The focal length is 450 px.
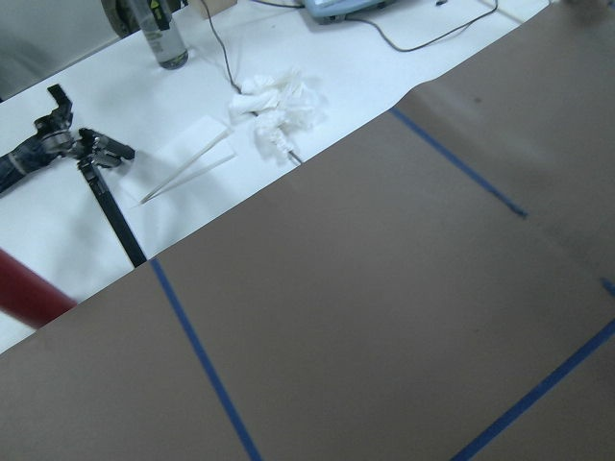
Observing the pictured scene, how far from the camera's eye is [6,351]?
1.797 ft

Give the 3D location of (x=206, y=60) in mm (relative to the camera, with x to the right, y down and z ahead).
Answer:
(-219, -372, 960)

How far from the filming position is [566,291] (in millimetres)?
485

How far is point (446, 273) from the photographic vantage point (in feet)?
1.697

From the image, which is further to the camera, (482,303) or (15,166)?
(15,166)

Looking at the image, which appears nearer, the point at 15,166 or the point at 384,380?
the point at 384,380

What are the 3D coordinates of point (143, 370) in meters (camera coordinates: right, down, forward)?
(-0.187, 0.157, 0.510)

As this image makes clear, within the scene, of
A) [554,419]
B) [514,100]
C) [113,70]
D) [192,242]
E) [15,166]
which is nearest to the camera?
[554,419]

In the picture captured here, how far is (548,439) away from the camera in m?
0.416

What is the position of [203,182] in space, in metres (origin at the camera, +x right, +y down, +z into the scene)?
(-0.183, -0.088, 0.781)

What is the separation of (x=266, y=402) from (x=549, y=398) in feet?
0.923

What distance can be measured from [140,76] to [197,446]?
2.602ft

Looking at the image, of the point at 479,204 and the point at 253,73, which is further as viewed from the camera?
the point at 253,73

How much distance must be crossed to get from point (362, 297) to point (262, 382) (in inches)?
5.76

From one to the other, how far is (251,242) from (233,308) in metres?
0.091

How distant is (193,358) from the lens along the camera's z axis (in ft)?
1.669

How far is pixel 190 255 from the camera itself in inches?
22.91

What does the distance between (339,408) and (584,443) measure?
229 mm

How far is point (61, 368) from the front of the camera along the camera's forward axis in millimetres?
525

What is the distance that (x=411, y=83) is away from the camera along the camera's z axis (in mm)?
835

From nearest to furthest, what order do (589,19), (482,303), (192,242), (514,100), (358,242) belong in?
(482,303) → (358,242) → (192,242) → (514,100) → (589,19)

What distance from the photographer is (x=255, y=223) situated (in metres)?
0.593

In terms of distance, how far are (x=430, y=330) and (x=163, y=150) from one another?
591 mm
